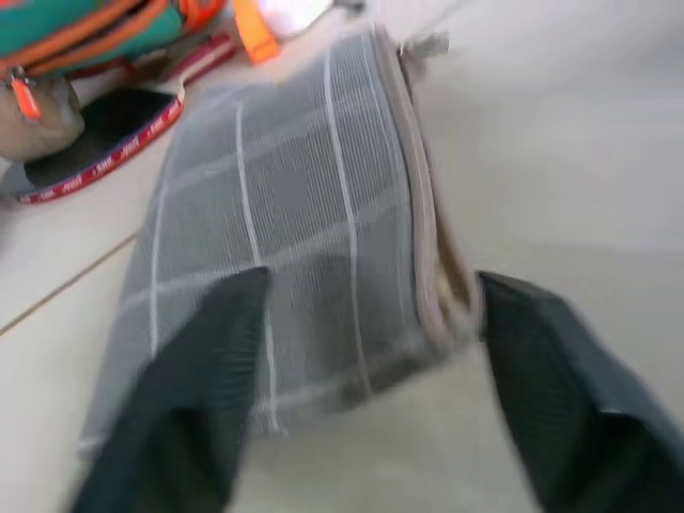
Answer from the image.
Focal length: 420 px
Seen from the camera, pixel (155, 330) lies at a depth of 14.0 centimeters.
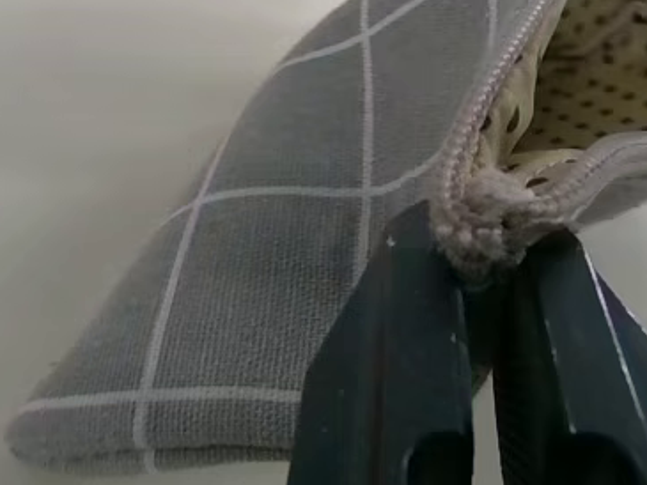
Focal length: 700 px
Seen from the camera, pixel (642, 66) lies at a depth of 14.0 centimeters.
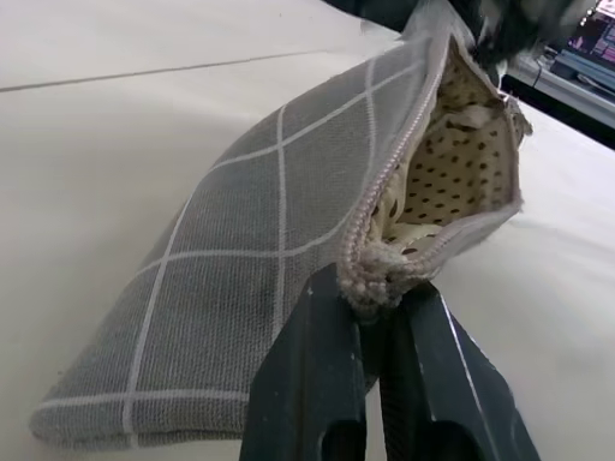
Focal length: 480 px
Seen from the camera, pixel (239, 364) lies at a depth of 10.4 centimeters.
